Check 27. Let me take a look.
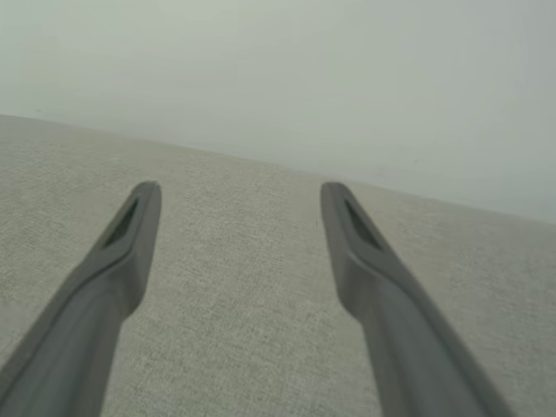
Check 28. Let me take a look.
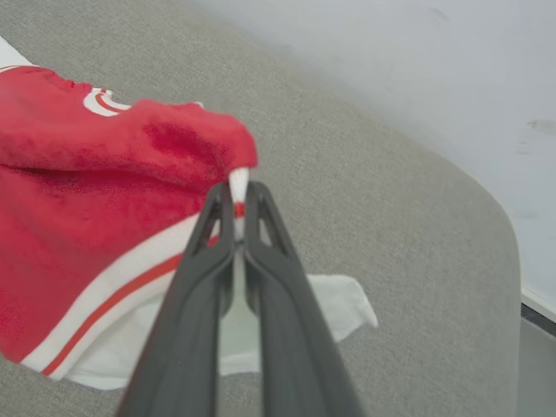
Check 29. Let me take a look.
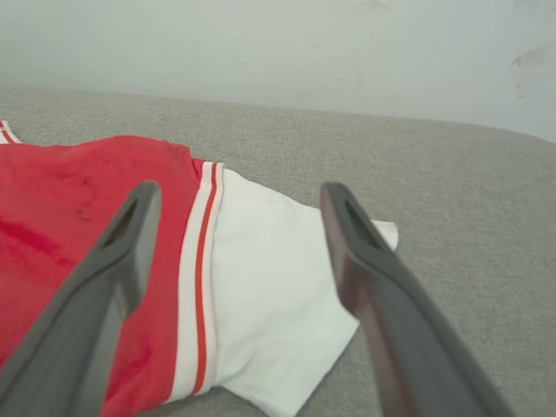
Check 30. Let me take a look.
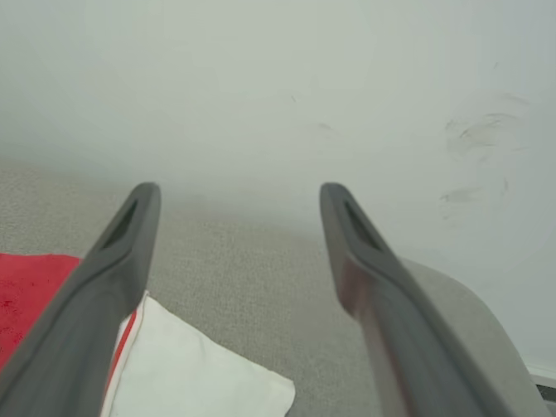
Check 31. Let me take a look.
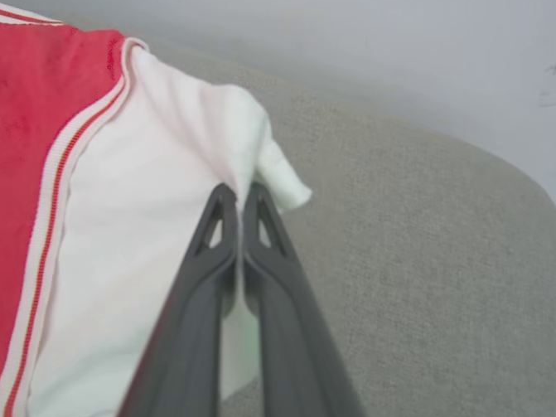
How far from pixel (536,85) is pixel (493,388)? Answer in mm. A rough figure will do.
342 mm
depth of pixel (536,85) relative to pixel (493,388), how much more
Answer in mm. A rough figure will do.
181 mm
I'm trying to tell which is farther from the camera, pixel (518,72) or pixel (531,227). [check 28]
Pixel (531,227)
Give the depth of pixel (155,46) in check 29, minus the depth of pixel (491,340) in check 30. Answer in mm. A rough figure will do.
106 mm
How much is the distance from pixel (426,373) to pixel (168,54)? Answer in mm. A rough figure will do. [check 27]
611 mm
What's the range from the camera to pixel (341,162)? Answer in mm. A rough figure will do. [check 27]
580 mm
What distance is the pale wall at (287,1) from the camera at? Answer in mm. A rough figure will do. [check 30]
448 mm
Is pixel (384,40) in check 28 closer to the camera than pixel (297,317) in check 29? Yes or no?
No
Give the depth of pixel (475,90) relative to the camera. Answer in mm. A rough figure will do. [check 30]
500 mm
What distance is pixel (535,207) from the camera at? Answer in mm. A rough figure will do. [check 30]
590 mm
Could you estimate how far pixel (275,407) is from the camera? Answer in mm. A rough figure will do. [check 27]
201 mm
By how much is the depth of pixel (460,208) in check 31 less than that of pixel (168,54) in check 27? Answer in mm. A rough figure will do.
248 mm
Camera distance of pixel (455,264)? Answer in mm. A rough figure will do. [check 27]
303 mm
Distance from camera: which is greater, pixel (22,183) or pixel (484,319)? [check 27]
Pixel (22,183)
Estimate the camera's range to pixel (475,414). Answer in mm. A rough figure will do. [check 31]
264 mm
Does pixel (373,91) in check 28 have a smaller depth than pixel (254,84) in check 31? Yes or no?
No
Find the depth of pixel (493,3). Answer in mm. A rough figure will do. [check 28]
457 mm
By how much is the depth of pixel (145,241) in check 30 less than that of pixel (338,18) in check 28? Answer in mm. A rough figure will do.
440 mm
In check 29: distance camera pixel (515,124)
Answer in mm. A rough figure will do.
580 mm
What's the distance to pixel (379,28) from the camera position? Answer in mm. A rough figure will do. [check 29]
497 mm
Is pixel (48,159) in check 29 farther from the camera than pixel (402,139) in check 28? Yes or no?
No
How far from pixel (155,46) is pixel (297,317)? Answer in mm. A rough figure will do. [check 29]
443 mm
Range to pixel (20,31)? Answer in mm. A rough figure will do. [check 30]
470 mm
